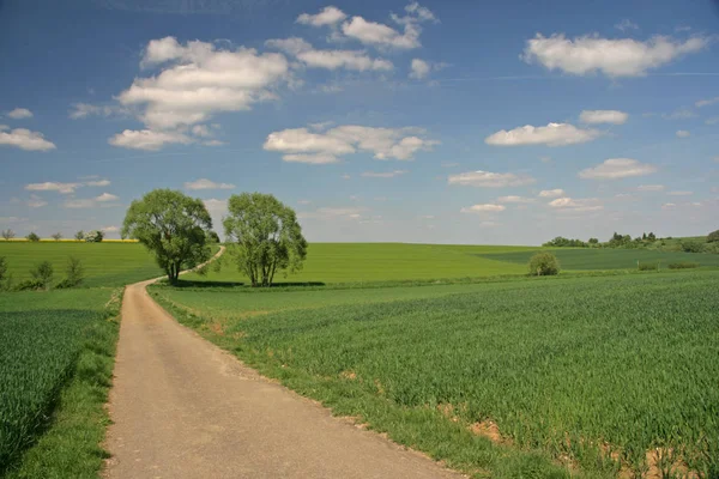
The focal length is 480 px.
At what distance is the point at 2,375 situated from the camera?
36.2 feet

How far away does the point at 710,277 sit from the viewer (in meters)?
45.0

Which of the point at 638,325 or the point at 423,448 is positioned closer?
the point at 423,448

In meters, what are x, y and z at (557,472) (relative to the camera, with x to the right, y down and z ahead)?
(2.72, 3.19, 6.56)

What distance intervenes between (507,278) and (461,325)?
182ft

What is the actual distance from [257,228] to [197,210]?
10.5 metres

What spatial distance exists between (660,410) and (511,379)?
10.9 feet

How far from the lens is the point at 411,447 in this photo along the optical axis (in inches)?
318

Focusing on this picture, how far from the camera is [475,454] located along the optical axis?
24.3ft

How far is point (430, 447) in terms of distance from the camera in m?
7.88

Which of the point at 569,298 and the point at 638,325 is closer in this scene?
the point at 638,325

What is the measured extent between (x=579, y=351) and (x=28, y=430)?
12.4 metres

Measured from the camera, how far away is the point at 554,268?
7819 centimetres

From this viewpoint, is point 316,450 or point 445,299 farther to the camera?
point 445,299

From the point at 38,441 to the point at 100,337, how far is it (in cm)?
1445

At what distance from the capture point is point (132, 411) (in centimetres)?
1053

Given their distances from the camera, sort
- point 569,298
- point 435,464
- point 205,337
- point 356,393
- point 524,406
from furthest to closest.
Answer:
point 569,298, point 205,337, point 356,393, point 524,406, point 435,464

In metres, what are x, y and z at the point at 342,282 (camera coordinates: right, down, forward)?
(-2.61, 6.40, 72.06)

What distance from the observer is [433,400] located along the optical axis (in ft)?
33.4

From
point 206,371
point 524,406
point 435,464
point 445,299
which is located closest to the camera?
point 435,464

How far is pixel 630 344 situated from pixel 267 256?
59.1 meters

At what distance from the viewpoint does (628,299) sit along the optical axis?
25.1 m

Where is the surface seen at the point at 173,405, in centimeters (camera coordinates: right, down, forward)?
(-422, 376, 1084)
